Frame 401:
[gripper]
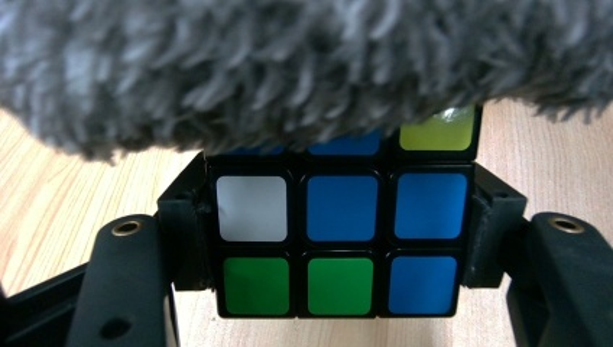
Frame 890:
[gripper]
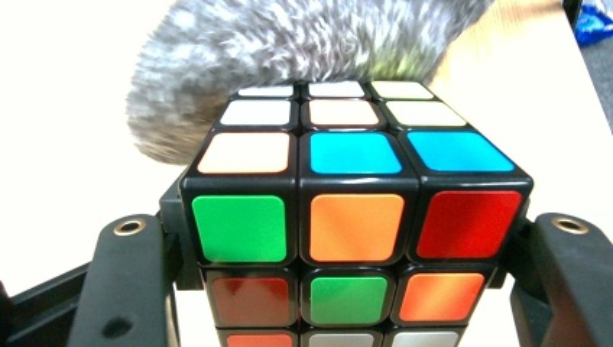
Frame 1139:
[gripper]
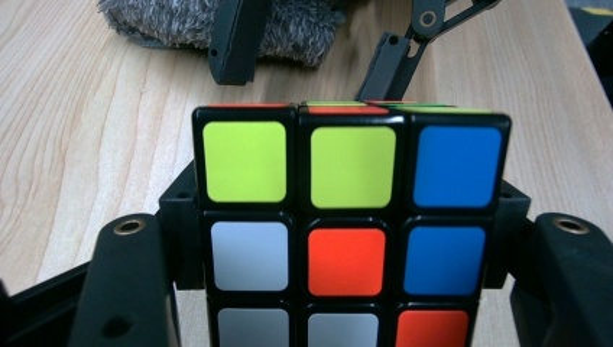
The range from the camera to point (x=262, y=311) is 7.0 cm.
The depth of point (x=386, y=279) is 6.6 cm.
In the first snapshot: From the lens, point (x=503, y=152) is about 17.2 cm away.
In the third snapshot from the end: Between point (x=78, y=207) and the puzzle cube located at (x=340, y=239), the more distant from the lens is point (x=78, y=207).
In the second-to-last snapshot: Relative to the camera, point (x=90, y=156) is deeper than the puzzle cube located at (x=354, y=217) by 15.7 cm.
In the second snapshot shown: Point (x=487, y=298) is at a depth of 14.1 cm.
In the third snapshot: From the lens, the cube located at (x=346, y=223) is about 6.4 cm away.
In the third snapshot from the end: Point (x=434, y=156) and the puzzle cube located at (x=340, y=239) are 3.0 cm apart.
